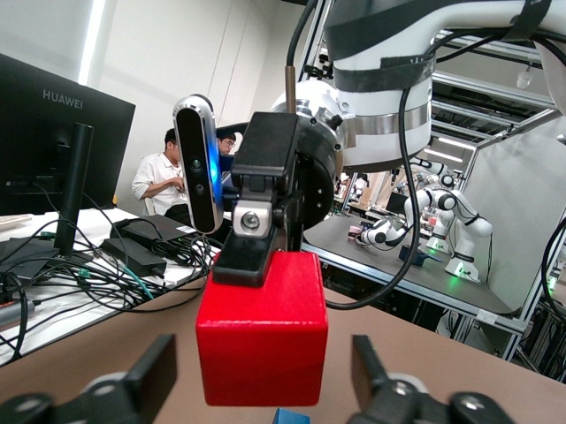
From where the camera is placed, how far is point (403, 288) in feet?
5.824

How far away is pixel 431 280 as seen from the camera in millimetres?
1944

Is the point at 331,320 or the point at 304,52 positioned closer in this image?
the point at 331,320

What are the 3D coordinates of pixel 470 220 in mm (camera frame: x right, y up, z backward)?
(1249, -31, -2309)

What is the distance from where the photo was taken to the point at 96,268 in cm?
73.4

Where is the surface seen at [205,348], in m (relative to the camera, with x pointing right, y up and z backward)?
(-0.037, -0.062, -0.159)

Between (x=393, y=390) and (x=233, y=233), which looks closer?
(x=393, y=390)

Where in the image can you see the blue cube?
[291,417]

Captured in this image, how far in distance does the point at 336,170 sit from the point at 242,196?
0.464 feet

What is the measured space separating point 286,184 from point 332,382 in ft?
1.938

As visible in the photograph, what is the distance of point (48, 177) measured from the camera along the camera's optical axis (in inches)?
30.79

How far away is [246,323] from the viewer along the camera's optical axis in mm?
156

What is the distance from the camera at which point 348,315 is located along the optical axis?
1.024 m

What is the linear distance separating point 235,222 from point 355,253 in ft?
6.224

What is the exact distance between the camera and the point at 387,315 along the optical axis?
3.701ft

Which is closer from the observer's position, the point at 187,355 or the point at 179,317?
the point at 187,355

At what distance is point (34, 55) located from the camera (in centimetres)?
212.4
